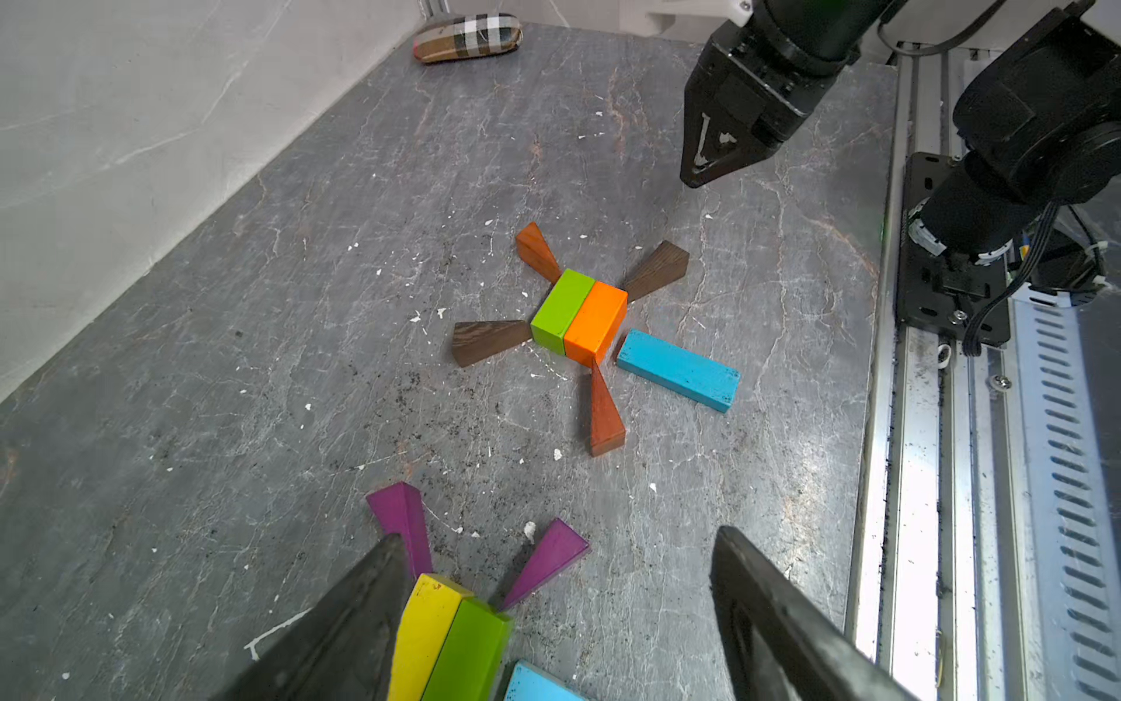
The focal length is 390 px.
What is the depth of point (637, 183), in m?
0.425
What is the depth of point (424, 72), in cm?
58.2
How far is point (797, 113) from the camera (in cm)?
20.2
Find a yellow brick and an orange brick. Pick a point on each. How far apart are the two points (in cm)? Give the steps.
Yellow brick: at (438, 594), depth ≈ 23.1 cm
Orange brick: at (593, 329), depth ≈ 30.9 cm
Offset across the image ≈ 17.7 cm
Depth offset = 30.9 - 23.1 = 7.8 cm
Total distance = sqrt(offset across the image^2 + depth offset^2) = sqrt(17.7^2 + 7.8^2) = 19.3 cm
